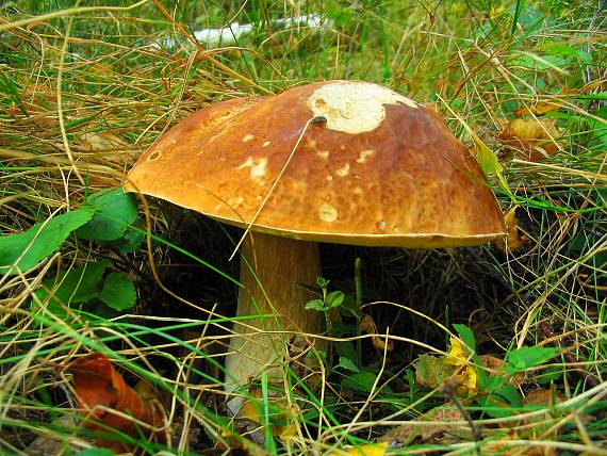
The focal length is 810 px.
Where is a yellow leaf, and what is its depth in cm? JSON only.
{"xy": [531, 137], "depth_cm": 43.8}
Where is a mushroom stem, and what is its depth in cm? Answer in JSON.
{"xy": [275, 300], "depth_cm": 36.9}
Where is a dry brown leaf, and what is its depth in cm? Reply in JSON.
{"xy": [108, 399], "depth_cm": 28.9}
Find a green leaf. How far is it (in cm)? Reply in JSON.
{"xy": [72, 287], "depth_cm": 33.9}
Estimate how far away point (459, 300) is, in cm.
42.7
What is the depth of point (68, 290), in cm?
33.7
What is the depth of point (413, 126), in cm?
33.4
